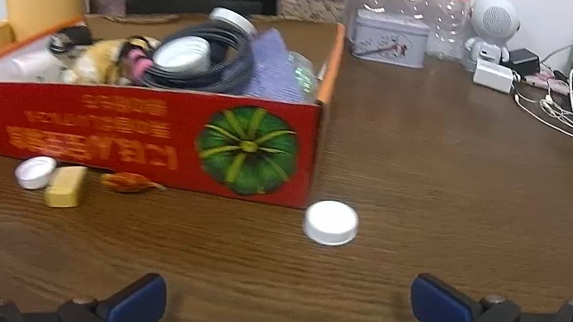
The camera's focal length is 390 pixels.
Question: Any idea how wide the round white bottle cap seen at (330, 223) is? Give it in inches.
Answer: 1.2 inches

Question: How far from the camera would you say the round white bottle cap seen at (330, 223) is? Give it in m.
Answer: I'd estimate 0.214 metres.

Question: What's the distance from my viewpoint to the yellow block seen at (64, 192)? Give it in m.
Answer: It's about 0.214 metres away.

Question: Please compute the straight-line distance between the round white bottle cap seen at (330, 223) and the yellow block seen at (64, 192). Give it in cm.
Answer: About 16.7 centimetres.

